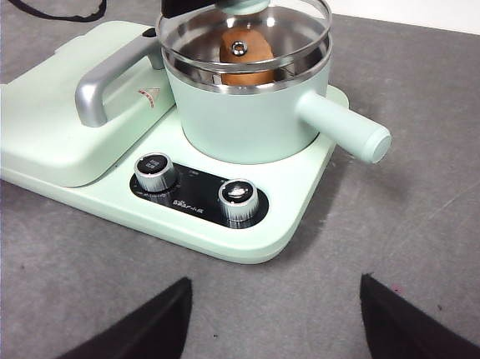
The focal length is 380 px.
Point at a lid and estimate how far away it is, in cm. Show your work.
Location: (236, 37)
Edge pixels: (159, 36), (326, 36)
Size in pixels = 326 - 159 = 167 px
Actual size ≈ 14.6 cm
Distance = focal length · actual size / size in pixels = 380 · 14.6 / 167 = 33.2 cm
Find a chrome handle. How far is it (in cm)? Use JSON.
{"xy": [89, 91], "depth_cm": 33.6}
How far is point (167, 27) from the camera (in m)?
0.34
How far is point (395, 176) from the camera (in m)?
0.43
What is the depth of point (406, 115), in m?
0.50
